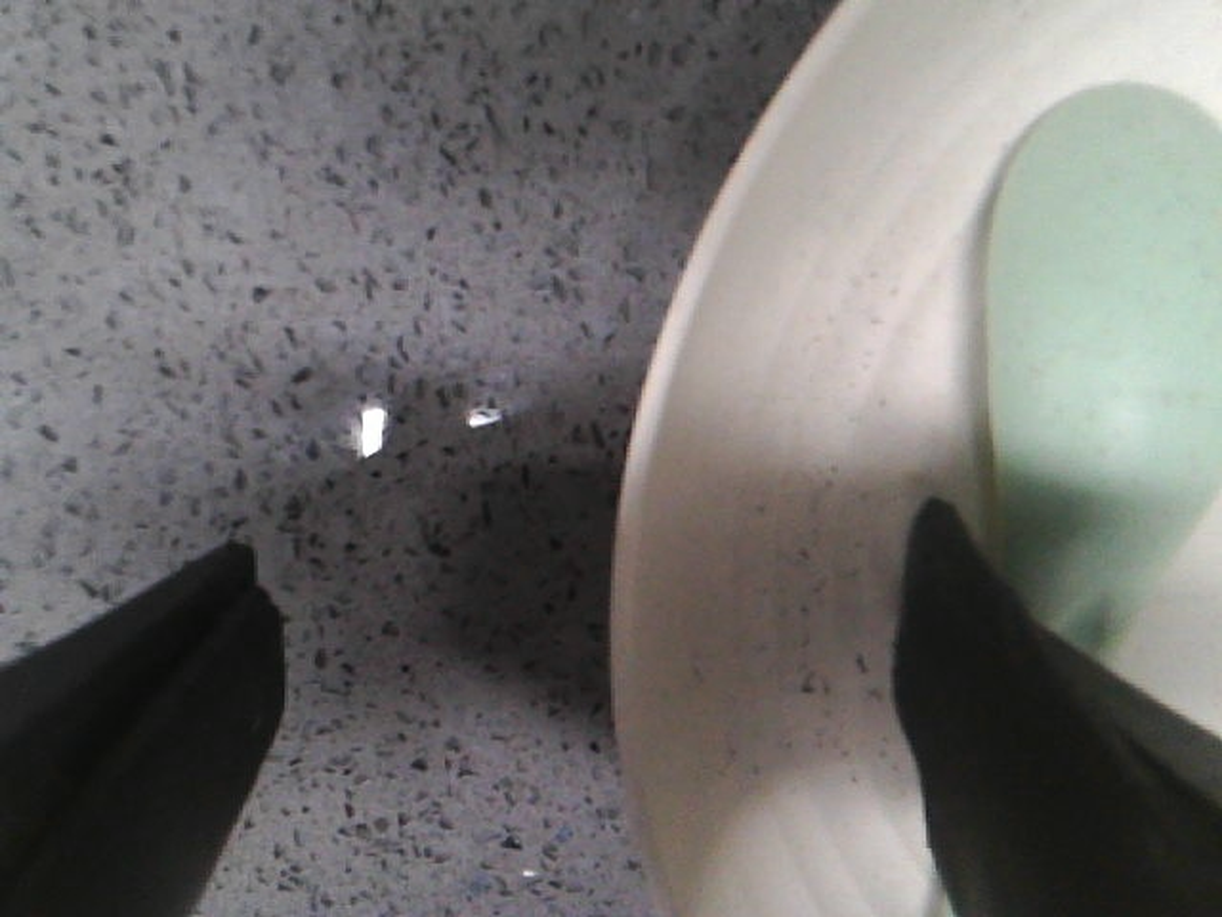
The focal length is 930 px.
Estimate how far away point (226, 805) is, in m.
0.09
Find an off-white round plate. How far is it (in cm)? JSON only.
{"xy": [812, 402], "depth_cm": 12.8}
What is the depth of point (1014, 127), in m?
0.12
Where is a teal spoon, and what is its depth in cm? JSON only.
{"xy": [1104, 237], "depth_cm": 12.3}
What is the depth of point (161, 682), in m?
0.08
